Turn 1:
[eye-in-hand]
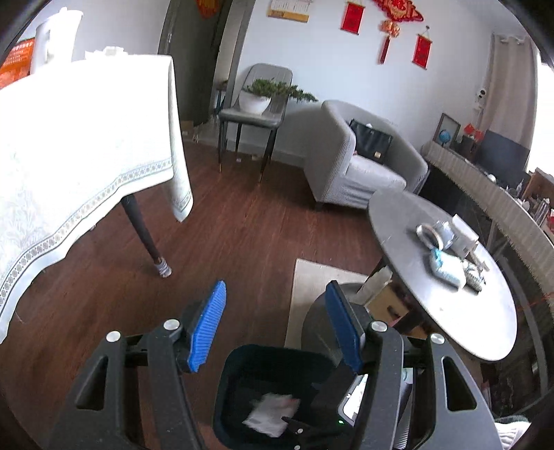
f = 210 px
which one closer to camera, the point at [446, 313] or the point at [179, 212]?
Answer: the point at [446, 313]
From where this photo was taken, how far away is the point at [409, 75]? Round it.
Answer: 45 in
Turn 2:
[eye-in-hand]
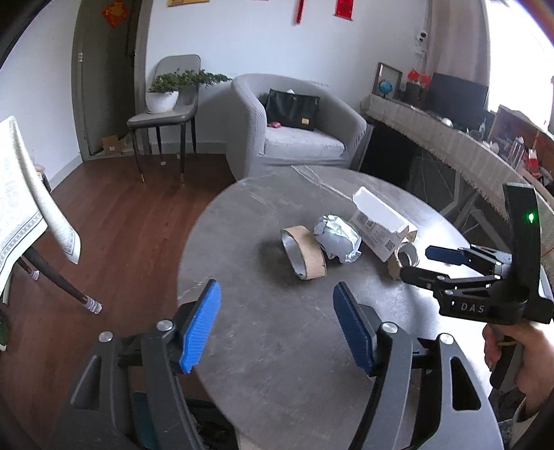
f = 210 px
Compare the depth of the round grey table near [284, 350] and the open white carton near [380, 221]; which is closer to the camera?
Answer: the round grey table
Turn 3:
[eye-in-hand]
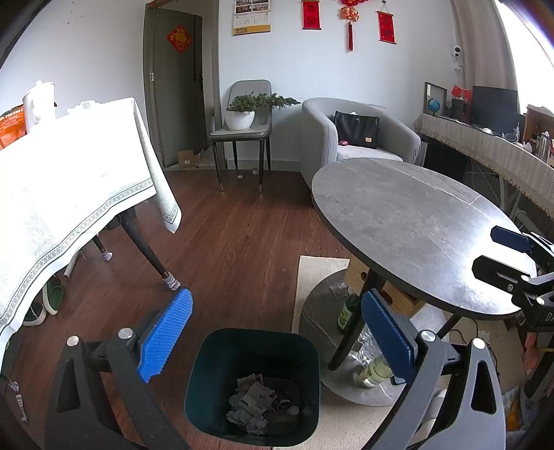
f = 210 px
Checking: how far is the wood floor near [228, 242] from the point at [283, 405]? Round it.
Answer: 31 in
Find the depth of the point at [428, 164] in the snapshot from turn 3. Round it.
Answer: 52 in
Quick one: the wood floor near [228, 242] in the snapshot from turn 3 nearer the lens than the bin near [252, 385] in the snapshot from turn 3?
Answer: no
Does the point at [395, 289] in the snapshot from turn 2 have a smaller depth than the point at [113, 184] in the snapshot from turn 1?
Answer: yes
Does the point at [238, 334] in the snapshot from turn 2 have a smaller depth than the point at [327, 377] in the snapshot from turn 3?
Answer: yes
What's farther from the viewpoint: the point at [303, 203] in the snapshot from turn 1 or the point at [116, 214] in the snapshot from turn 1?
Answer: the point at [303, 203] in the snapshot from turn 1
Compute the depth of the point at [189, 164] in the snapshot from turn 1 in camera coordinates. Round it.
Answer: 58 in
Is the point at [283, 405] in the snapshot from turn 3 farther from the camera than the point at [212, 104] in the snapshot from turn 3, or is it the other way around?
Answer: the point at [212, 104] in the snapshot from turn 3
